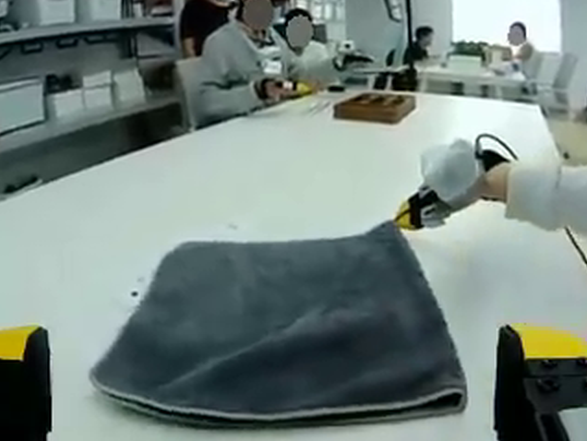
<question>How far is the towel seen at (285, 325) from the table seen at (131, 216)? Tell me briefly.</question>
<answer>Around 43.6 centimeters, point to point.</answer>
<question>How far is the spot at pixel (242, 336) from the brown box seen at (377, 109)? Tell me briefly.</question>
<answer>Around 115.3 centimeters, point to point.</answer>
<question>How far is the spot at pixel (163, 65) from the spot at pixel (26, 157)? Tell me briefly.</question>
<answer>Around 140.1 centimeters, point to point.</answer>
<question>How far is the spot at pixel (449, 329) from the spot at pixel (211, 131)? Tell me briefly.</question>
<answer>Around 110.8 centimeters, point to point.</answer>
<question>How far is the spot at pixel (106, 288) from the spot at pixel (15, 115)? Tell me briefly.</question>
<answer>Around 196.4 centimeters, point to point.</answer>
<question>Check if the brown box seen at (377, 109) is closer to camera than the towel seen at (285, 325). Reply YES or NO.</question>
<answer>NO</answer>
